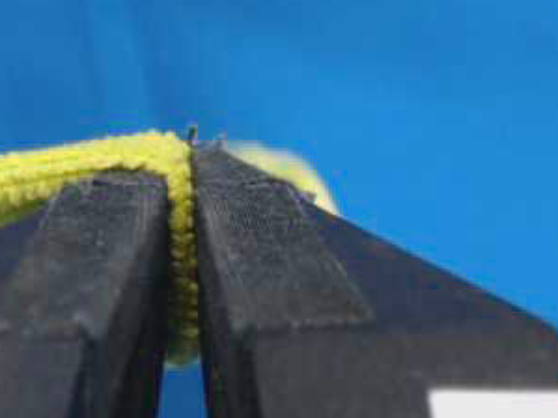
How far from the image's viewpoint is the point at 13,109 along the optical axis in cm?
20.7

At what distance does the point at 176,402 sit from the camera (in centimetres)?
19.0

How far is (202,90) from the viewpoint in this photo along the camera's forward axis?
0.20 meters

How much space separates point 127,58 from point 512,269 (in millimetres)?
75

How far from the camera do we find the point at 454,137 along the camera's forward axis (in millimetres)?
199

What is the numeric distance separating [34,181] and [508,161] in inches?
3.48

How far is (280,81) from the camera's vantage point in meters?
0.20

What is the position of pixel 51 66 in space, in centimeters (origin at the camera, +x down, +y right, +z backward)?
(-2.5, -4.1, -20.8)

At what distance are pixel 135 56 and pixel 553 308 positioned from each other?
0.08 meters

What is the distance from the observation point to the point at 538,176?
0.645 ft

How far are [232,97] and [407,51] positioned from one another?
3.1 cm

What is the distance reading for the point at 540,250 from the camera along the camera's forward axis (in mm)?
193

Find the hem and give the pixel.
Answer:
(181,236)

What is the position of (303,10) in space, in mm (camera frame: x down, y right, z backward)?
(-35, 4, -207)

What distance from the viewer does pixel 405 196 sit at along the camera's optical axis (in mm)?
197
